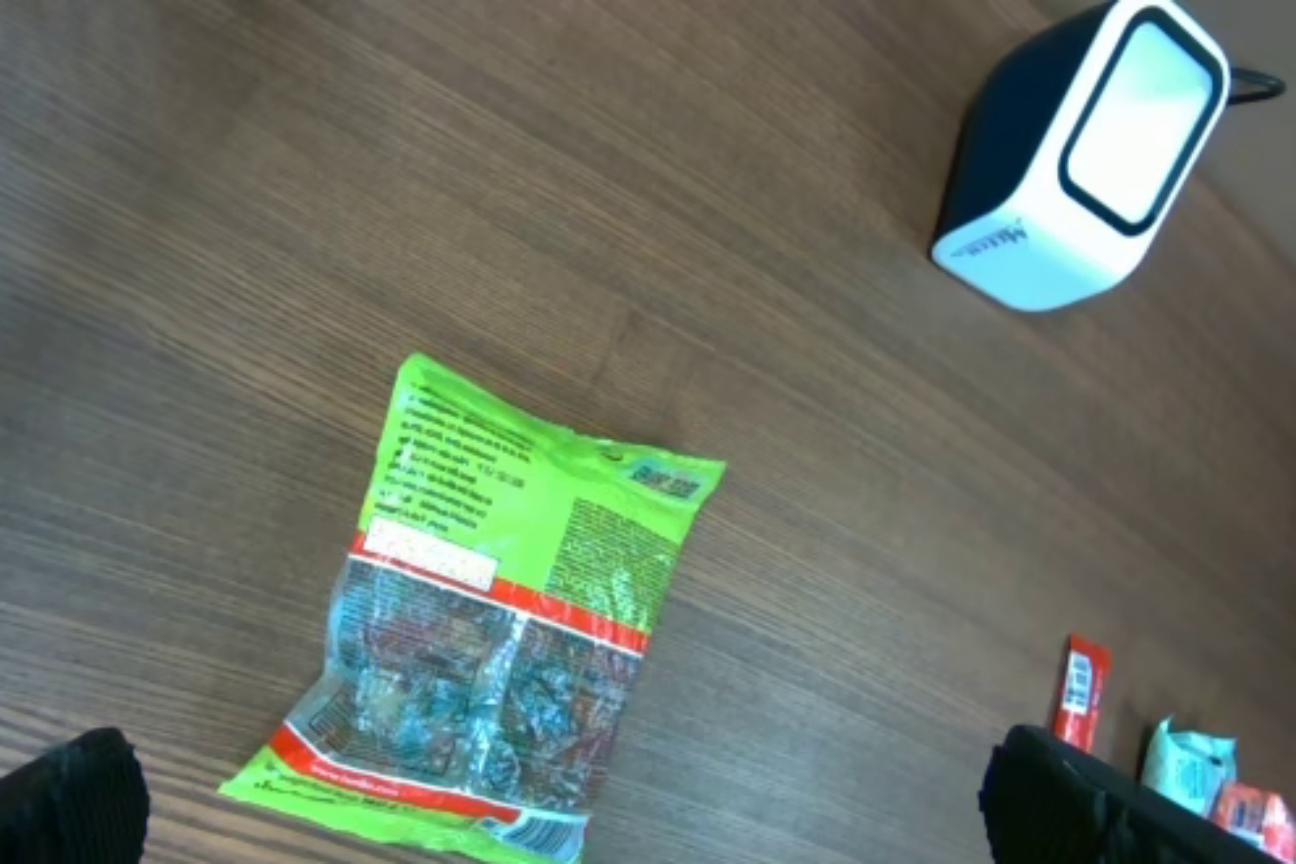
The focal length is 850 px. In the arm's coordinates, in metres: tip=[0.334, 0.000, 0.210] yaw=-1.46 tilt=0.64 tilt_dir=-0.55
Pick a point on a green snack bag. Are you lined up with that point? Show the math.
Green snack bag: at (438, 750)
Where the gripper would land if lowered vertically: (300, 585)
Offset right in the picture ≈ 0.042 m
Offset up in the picture ≈ -0.054 m
Picture right, in the arm's axes = (cos(yaw), sin(yaw)) = (cos(-1.46), sin(-1.46)) = (0.111, -0.994)
Picture up, in the arm's axes = (-sin(yaw), cos(yaw)) = (0.994, 0.111)
Move = offset right × picture right + offset up × picture up = 0.042 × (0.111, -0.994) + (-0.054) × (0.994, 0.111) = (-0.049, -0.048) m
Goal = tip + move = (0.334, 0.000) + (-0.049, -0.048) = (0.285, -0.048) m
Length of the move = √((-0.049)² + (-0.048)²) = 0.069 m
Lined up (within 0.02 m)? 0.069 ≥ 0.02, so no
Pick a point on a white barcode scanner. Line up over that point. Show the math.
White barcode scanner: at (1100, 103)
Where the gripper would land if lowered vertically: (300, 585)
Offset right in the picture ≈ 0.324 m
Offset up in the picture ≈ 0.208 m
Picture right, in the arm's axes = (cos(yaw), sin(yaw)) = (cos(-1.46), sin(-1.46)) = (0.111, -0.994)
Picture up, in the arm's axes = (-sin(yaw), cos(yaw)) = (0.994, 0.111)
Move = offset right × picture right + offset up × picture up = 0.324 × (0.111, -0.994) + 0.208 × (0.994, 0.111) = (0.243, -0.299) m
Goal = tip + move = (0.334, 0.000) + (0.243, -0.299) = (0.577, -0.299) m
Length of the move = √(0.243² + (-0.299)²) = 0.385 m
Already lined up (within 0.02 m)? 0.385 ≥ 0.02, so no
